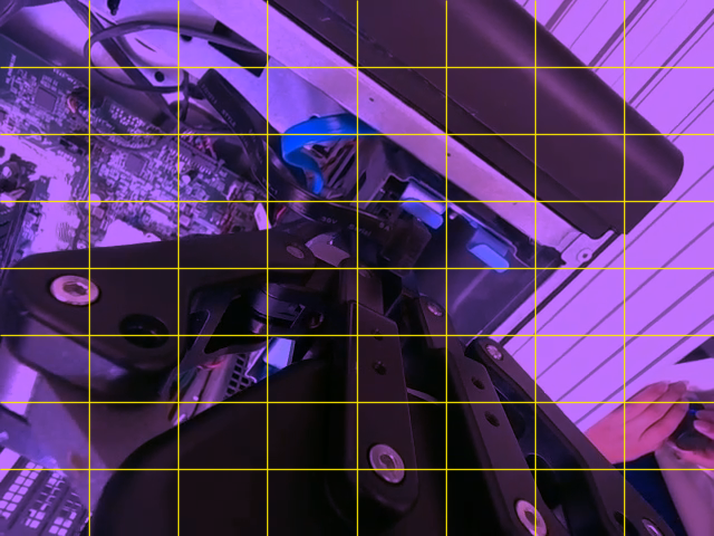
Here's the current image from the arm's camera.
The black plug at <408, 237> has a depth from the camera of 11.8 cm.
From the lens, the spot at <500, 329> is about 16.9 cm away.
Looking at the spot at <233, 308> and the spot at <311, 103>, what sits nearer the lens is the spot at <233, 308>.
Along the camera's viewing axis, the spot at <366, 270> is 13.0 cm out.
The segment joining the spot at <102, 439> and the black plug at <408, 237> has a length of 8.1 cm.
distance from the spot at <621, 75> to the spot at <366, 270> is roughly 25.3 cm
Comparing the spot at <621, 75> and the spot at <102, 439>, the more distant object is the spot at <621, 75>.
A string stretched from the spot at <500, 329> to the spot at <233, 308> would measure 10.5 cm.
